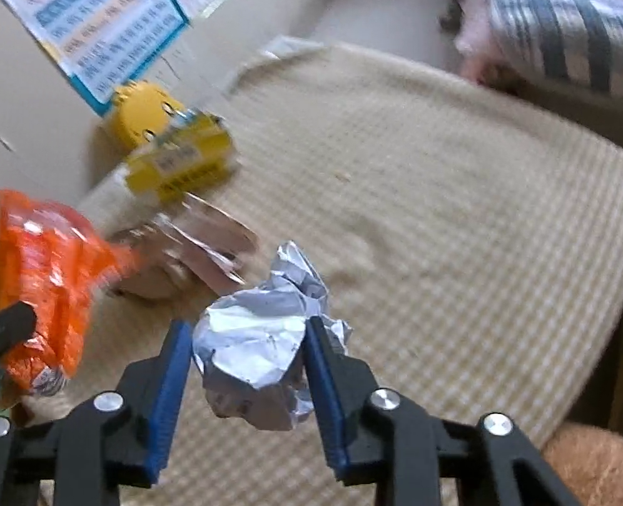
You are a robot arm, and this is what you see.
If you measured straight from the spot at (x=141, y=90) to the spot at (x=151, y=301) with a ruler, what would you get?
605 mm
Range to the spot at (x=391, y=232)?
290 mm
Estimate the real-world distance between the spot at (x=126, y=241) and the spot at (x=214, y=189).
120 mm
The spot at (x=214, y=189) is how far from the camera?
376 mm
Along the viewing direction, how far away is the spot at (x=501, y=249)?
254 mm
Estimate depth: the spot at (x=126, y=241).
284 mm
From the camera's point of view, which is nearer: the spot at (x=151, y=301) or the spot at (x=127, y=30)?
the spot at (x=151, y=301)
